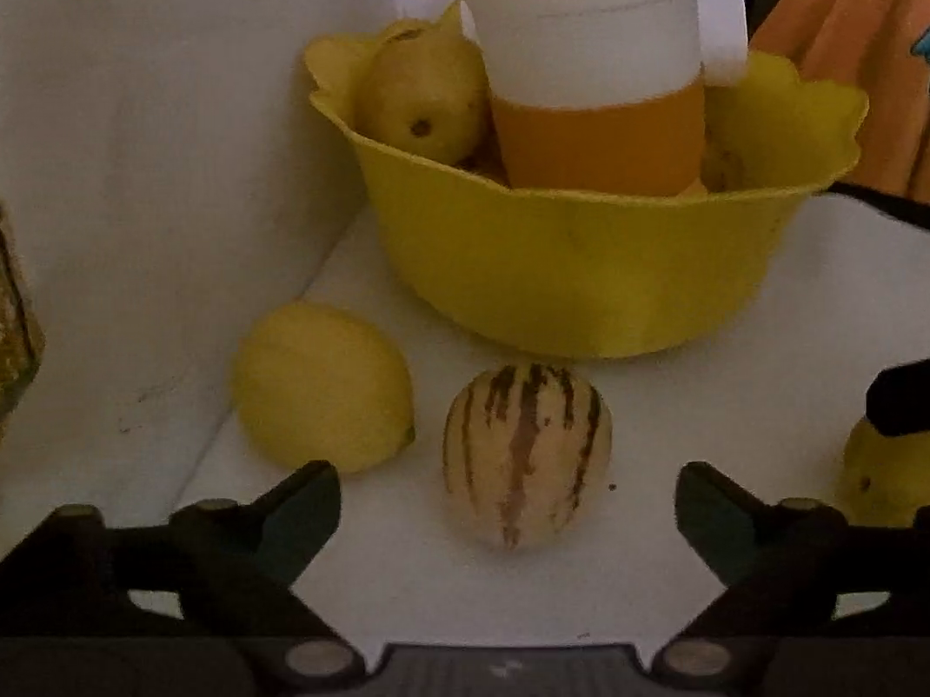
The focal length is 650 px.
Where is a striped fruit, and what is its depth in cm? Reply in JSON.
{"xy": [528, 432], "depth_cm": 16.6}
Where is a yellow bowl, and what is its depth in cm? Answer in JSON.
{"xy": [577, 275], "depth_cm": 19.5}
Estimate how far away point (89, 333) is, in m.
0.14
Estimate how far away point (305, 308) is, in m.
0.20
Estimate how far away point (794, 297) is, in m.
0.29
